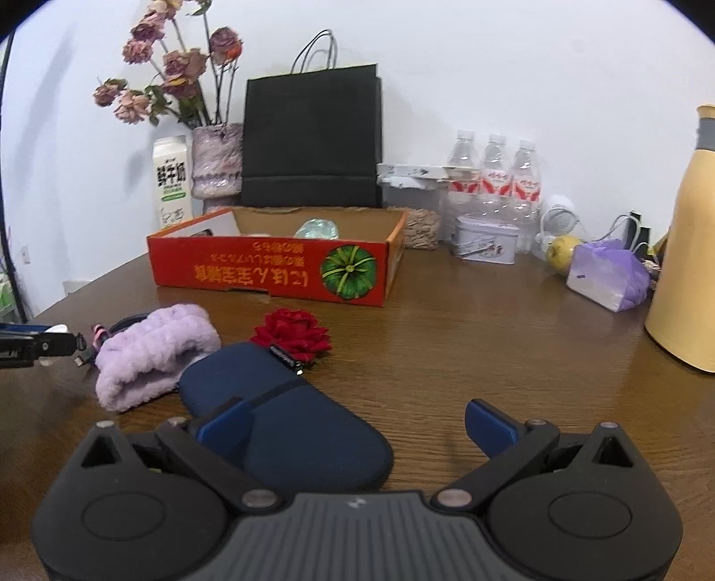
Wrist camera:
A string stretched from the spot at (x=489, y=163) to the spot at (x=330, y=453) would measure 603 mm.
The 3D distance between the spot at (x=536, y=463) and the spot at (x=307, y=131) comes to 573 mm.
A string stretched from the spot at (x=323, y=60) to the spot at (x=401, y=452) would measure 699 mm.
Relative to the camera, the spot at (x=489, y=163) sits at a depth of 548 mm.
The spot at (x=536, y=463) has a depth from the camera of 69 mm.
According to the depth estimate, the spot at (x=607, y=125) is 450 mm from the camera.
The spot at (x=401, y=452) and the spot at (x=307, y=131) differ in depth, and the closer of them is the spot at (x=401, y=452).
